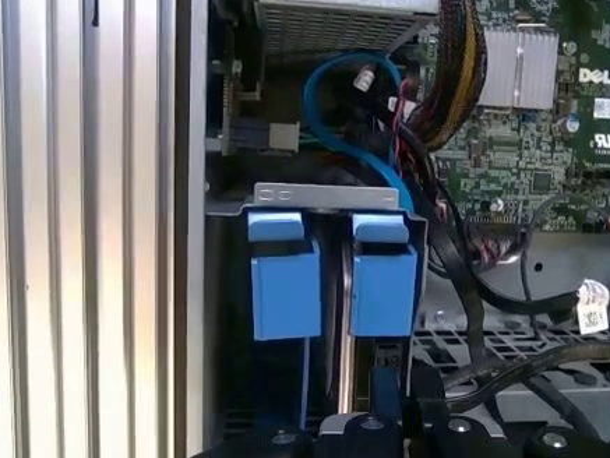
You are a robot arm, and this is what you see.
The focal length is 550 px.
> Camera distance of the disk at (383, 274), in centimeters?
17.1cm.
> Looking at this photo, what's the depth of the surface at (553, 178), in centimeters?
30.8cm.
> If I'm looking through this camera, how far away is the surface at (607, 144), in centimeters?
30.7cm.
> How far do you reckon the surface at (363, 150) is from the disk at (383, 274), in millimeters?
70mm.
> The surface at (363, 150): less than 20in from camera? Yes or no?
Yes.
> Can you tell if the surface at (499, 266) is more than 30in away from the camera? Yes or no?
No.
